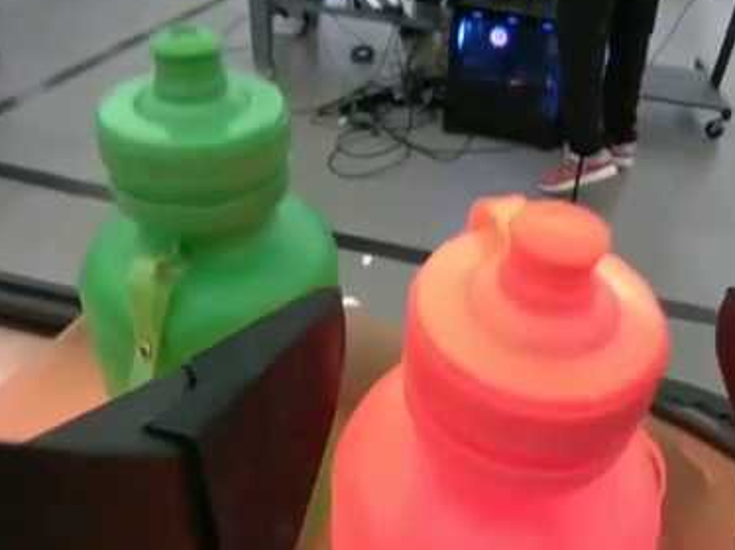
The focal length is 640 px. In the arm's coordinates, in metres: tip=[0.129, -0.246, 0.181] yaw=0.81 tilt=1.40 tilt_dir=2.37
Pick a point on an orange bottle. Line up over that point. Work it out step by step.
Orange bottle: pixel (535, 385)
Going straight down, the gripper lands at: (516, 364)
Error right in the image ≈ 0.003 m
Error up in the image ≈ -0.004 m
Image right, in the arm's axes = (cos(yaw), sin(yaw)) = (cos(0.81), sin(0.81)) = (0.689, 0.724)
Image up, in the arm's axes = (-sin(yaw), cos(yaw)) = (-0.724, 0.689)
Move = error right × image right + error up × image up = 0.003 × (0.689, 0.724) + (-0.004) × (-0.724, 0.689) = (0.005, -0.001) m
New position = tip + move = (0.129, -0.246) + (0.005, -0.001) = (0.134, -0.247) m
Distance to move = √(0.005² + (-0.001)²) = 0.005 m
Lined up already (within 0.02 m)? 0.005 < 0.02, so yes
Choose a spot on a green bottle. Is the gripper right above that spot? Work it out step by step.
Green bottle: pixel (199, 228)
Going straight down, the gripper lands at: (516, 364)
Error right in the image ≈ -0.079 m
Error up in the image ≈ 0.056 m
Image right, in the arm's axes = (cos(yaw), sin(yaw)) = (cos(0.81), sin(0.81)) = (0.689, 0.724)
Image up, in the arm's axes = (-sin(yaw), cos(yaw)) = (-0.724, 0.689)
Move = error right × image right + error up × image up = -0.079 × (0.689, 0.724) + 0.056 × (-0.724, 0.689) = (-0.095, -0.019) m
New position = tip + move = (0.129, -0.246) + (-0.095, -0.019) = (0.034, -0.265) m
Distance to move = √((-0.095)² + (-0.019)²) = 0.097 m
Lined up (within 0.02 m)? 0.097 ≥ 0.02, so no
